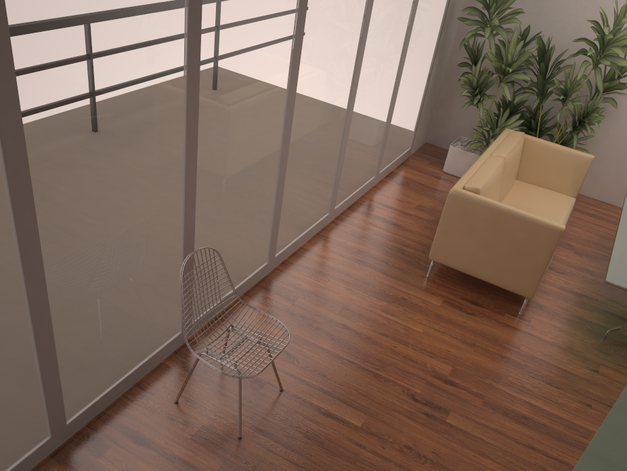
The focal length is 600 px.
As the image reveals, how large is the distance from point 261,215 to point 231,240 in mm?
351

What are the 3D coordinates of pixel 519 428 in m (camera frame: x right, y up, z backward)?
(1.27, -1.19, -3.59)

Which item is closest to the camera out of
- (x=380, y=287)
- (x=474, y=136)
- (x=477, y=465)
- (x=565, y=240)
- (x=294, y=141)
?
(x=477, y=465)

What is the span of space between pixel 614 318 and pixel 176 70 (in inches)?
154

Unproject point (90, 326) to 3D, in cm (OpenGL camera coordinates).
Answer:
(-109, -45, -291)

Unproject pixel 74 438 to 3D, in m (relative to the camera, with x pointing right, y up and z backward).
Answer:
(-1.26, -1.07, -3.07)

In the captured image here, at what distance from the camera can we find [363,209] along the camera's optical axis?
5.77 meters

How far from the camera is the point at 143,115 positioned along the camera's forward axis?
274 cm

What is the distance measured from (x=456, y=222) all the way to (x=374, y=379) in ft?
4.86

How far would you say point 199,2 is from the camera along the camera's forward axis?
2.81 meters

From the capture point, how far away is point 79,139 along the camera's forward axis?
96.5 inches

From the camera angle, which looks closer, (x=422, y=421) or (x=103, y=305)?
(x=103, y=305)

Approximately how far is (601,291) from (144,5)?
4.33 meters

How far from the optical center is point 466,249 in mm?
4638

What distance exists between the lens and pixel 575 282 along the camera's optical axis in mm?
5173

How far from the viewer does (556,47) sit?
6.43 m

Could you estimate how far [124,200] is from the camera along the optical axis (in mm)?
2823

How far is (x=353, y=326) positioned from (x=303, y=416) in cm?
95

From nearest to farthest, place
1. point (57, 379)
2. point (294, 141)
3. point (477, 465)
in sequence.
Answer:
point (57, 379)
point (477, 465)
point (294, 141)

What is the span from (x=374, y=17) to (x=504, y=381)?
2.83m

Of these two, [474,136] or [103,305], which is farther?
[474,136]

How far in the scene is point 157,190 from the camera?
3.02 m

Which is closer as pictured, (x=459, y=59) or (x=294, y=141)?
(x=294, y=141)
